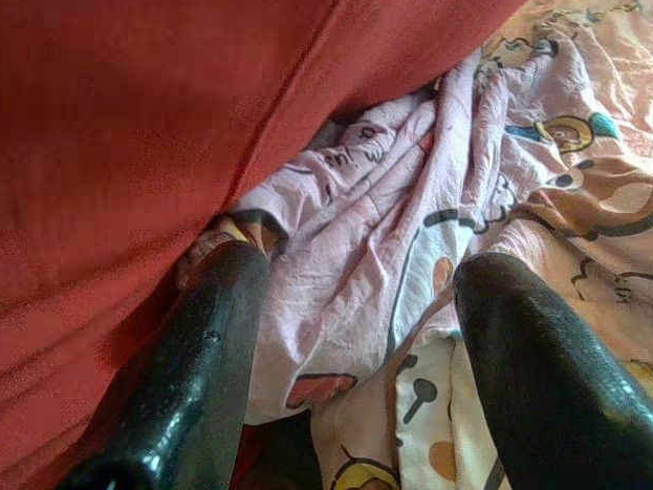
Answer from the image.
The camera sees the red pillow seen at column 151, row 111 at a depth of 9.6 cm.
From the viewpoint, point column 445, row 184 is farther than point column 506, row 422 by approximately 30.9 cm.
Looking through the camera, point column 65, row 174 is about 9.3 cm away.
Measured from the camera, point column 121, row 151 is 10.1 cm away.
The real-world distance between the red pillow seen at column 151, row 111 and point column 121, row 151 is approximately 1.3 cm.
